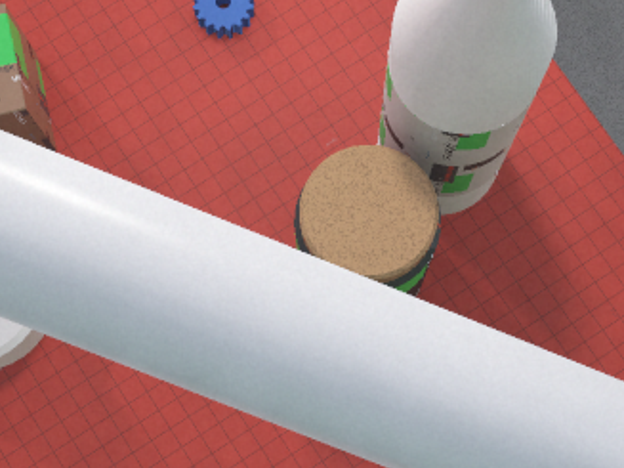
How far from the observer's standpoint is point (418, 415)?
13.37 inches

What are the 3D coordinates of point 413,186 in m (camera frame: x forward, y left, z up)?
(0.592, -0.051, 0.024)

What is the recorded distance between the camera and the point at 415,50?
53.1 cm

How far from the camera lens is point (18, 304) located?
339mm

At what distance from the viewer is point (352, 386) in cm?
33.8

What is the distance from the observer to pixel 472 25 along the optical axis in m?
0.50

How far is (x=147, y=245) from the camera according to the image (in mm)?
336

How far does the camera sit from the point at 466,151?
59.9cm

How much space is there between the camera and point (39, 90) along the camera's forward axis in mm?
719

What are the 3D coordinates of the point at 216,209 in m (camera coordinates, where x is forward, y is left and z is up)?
(0.721, 0.059, 0.015)

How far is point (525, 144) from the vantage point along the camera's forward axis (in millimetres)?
728

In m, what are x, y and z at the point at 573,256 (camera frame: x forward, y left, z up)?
(0.710, -0.159, -0.014)

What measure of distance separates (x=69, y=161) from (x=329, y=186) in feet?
0.84
